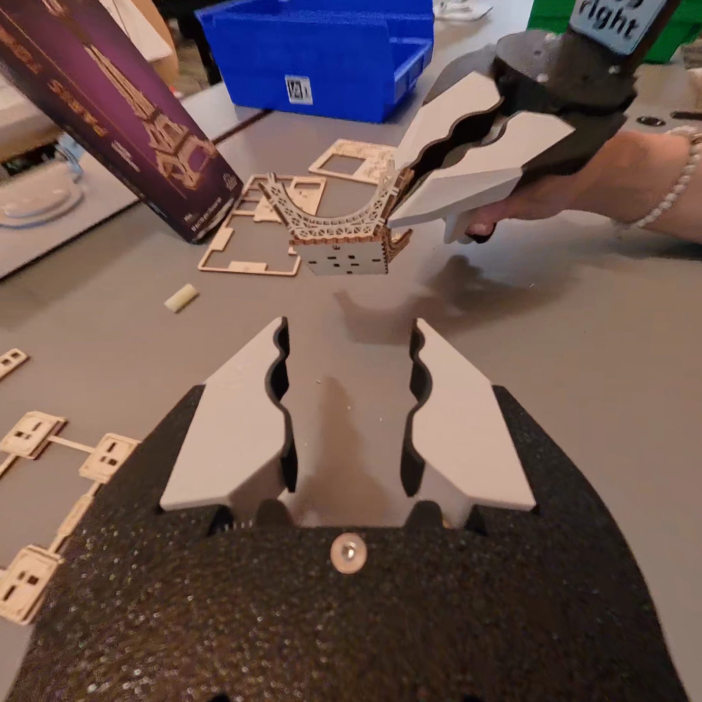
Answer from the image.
Input: Estimate the camera's range to the blue bin at x=322, y=57. [inches]
Output: 15.2
Input: Estimate the distance from the camera to the cream stick at x=181, y=298. [inches]
Output: 9.3
Input: what depth is the spot at pixel x=68, y=318 at
[inches]
Output: 9.3
Input: Roughly how far is the grey table at x=550, y=399 from the purple model box at x=114, y=113 in the actual scene? [inches]
Output: 15.0
